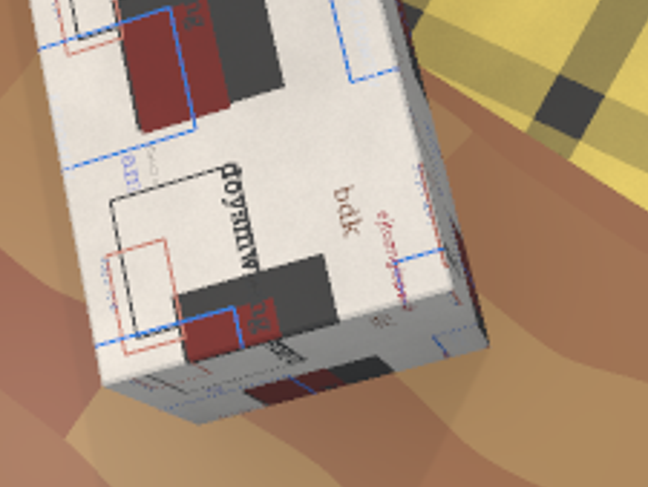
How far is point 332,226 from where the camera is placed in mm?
293

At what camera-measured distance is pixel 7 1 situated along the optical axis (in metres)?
0.403

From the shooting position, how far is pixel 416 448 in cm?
34.4

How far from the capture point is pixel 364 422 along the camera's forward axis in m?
0.349

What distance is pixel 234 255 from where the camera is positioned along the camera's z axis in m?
0.296

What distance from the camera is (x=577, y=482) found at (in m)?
0.333

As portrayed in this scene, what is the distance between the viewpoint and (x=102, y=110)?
31.2 cm

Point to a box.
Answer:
(234, 99)
